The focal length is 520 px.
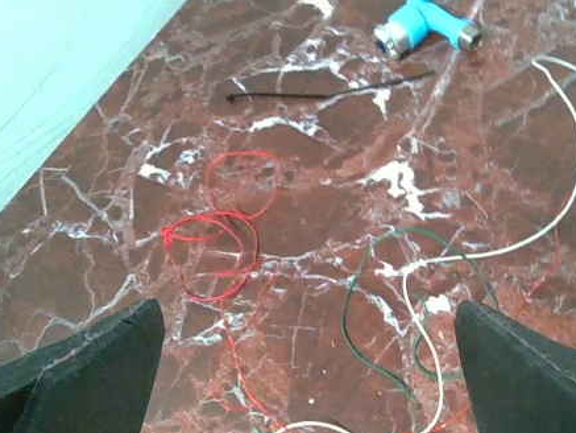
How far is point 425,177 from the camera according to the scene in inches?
17.81

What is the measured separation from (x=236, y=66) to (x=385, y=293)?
369mm

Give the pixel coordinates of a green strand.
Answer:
(351,288)

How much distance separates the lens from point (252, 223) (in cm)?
51.1

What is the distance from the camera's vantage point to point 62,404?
8.9 cm

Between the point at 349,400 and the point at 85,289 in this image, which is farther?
the point at 85,289

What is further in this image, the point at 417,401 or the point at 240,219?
the point at 240,219

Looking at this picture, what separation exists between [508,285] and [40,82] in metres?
0.67

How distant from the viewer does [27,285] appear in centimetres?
61.1

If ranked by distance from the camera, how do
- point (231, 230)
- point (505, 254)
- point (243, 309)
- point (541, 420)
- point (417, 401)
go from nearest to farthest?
1. point (541, 420)
2. point (417, 401)
3. point (505, 254)
4. point (243, 309)
5. point (231, 230)

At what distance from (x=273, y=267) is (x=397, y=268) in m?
0.12

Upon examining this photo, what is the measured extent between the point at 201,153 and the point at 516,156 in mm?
336

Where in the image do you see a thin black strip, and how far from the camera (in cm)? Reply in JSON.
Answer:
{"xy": [320, 95], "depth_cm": 55.7}

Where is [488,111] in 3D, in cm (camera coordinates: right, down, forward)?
(17.9, -9.3, 45.8)

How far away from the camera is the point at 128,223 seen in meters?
0.59

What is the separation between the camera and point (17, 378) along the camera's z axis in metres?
0.09

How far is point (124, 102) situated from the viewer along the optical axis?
2.350 ft

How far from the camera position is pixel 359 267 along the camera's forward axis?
1.407 ft

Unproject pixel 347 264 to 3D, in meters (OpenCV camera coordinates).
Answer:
(0.051, 0.041, 0.441)
